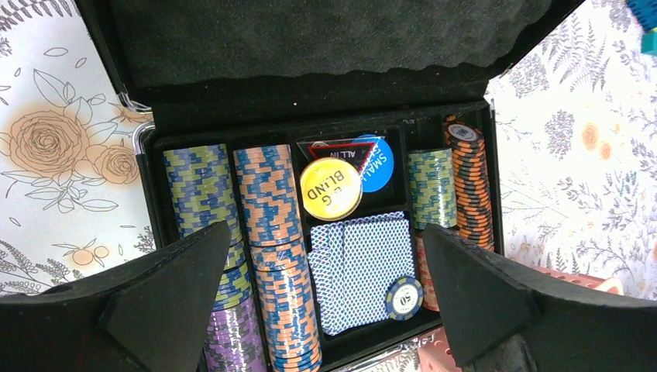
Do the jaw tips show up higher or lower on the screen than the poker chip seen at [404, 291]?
Higher.
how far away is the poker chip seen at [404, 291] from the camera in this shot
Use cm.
~29.3 centimeters.
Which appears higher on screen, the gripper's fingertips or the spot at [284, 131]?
The spot at [284, 131].
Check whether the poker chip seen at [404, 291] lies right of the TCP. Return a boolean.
True
